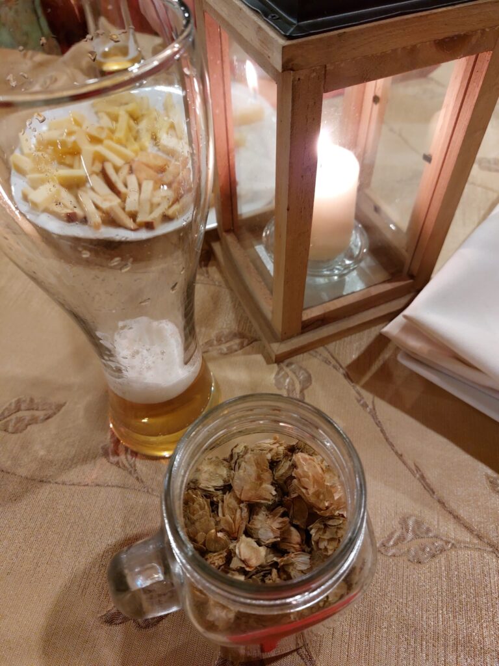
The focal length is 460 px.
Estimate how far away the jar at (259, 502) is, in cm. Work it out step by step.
Edge pixels: (110, 560), (375, 560)
Actual size: about 12.0 cm
Size in pixels = 375 - 110 = 265 px
Distance from the camera = focal length * actual size / size in pixels = 460 * 12.0 / 265 = 20.8 cm
